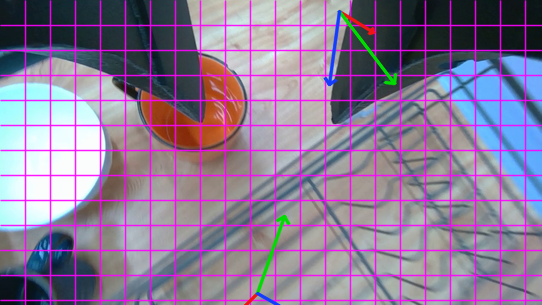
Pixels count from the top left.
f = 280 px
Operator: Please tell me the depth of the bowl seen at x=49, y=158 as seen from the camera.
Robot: 10.9 inches
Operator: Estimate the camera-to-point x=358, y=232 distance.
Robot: 12.6 inches
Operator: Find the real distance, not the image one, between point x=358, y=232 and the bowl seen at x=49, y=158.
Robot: 13.5 inches
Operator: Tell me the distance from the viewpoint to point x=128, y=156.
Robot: 11.6 inches
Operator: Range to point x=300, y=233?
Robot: 12.2 inches
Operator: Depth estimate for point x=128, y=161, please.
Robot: 11.5 inches
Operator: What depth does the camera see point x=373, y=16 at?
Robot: 3.6 inches
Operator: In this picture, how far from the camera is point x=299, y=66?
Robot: 13.7 inches
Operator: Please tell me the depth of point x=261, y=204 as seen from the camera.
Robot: 12.1 inches
